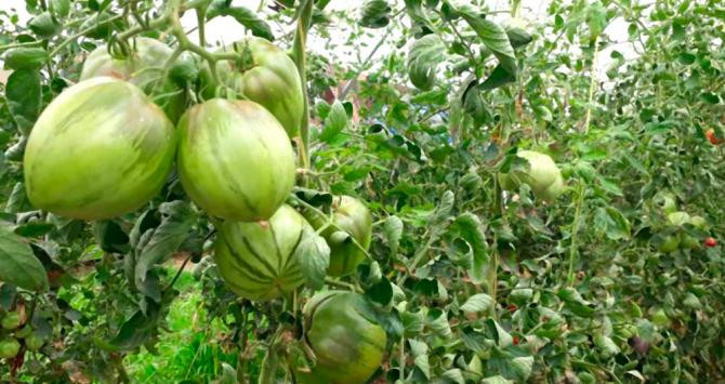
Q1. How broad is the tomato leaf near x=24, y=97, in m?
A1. A gripper closing on the tomato leaf near x=24, y=97 needs an opening of about 0.021 meters.

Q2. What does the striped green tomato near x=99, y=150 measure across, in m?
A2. The estimated width of the striped green tomato near x=99, y=150 is 0.075 meters.

